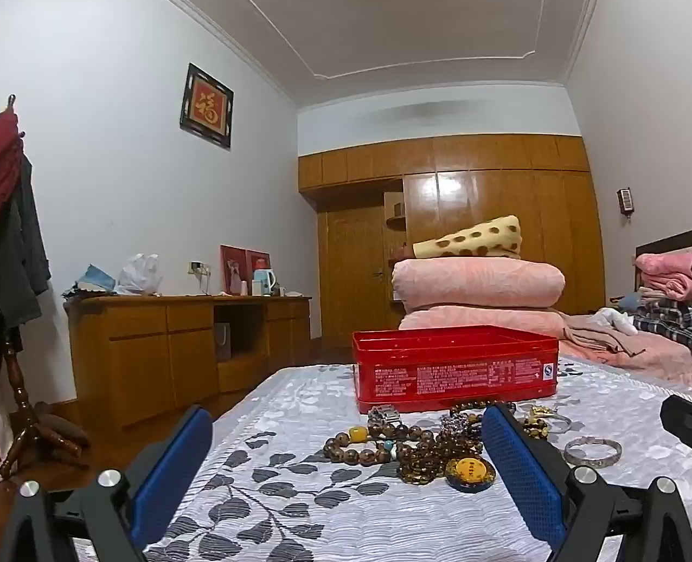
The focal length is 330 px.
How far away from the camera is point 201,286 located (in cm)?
240.7

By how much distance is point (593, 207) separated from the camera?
295.6cm

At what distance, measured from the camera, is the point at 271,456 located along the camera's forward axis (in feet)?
0.750

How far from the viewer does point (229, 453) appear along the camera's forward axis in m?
0.224

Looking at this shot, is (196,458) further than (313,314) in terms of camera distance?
No

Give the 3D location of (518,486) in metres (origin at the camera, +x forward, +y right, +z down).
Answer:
(0.073, 0.050, 0.058)

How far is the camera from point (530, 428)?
8.47 inches

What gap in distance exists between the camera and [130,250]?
1784mm

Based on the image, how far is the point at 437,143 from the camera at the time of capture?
3.549m

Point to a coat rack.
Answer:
(16, 384)

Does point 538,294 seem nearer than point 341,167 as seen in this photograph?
Yes

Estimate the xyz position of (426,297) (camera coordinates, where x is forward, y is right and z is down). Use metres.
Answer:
(1.180, 0.290, 0.058)

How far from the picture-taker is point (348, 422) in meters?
0.307

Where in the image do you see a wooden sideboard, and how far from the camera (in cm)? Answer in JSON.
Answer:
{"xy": [185, 343], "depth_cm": 165.6}

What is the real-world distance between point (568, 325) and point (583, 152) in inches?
129.23

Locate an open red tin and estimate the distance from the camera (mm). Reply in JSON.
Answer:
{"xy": [456, 370], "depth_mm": 328}

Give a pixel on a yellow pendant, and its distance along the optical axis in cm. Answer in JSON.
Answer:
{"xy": [471, 470], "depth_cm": 17.6}

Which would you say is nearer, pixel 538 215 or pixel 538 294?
pixel 538 294

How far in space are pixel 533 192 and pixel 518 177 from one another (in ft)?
0.769

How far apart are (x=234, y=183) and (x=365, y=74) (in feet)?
6.898

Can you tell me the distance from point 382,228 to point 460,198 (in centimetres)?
111.2
